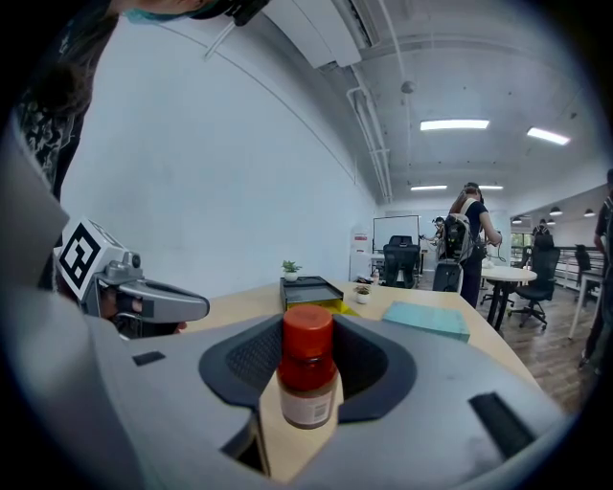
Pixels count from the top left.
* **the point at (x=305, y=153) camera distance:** 48 inches
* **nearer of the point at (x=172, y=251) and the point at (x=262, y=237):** the point at (x=172, y=251)
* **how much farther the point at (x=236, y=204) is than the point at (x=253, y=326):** 24 inches
